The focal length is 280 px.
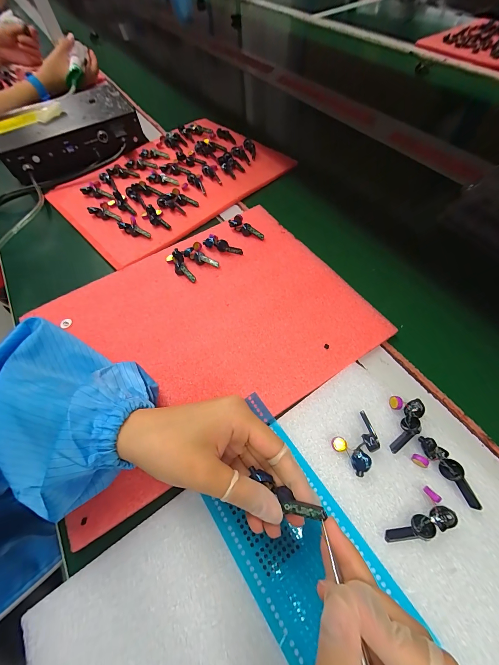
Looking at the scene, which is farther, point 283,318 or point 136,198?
point 136,198

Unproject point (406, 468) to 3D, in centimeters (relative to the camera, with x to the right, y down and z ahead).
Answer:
(12.9, 11.1, 22.6)

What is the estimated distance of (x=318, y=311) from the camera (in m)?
0.309

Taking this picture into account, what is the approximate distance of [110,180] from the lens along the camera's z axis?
0.461 metres

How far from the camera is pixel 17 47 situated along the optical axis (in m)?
0.779

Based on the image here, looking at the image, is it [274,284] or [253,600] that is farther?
[274,284]

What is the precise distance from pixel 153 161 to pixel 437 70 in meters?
0.722

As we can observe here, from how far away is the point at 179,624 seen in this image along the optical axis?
18.7 centimetres

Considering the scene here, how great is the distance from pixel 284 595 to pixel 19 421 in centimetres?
22.6

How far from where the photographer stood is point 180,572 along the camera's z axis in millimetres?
201

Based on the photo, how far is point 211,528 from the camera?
212 mm

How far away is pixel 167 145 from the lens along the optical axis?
0.528 m

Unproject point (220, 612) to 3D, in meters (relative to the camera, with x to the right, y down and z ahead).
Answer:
(-0.020, 0.191, 0.188)

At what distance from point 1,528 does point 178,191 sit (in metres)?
0.457

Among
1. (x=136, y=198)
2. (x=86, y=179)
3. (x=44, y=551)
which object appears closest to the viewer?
(x=44, y=551)

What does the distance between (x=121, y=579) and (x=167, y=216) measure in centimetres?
42.1

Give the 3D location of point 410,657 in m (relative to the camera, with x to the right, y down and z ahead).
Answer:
(0.063, 0.128, 0.108)

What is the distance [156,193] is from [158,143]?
0.163m

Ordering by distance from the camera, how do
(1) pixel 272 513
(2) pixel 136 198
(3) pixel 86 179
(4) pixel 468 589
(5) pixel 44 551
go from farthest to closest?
(3) pixel 86 179, (2) pixel 136 198, (5) pixel 44 551, (4) pixel 468 589, (1) pixel 272 513

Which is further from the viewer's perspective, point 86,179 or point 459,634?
point 86,179

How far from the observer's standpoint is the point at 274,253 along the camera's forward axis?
0.357 meters

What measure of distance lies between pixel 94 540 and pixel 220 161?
521 millimetres

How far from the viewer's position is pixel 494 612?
181mm
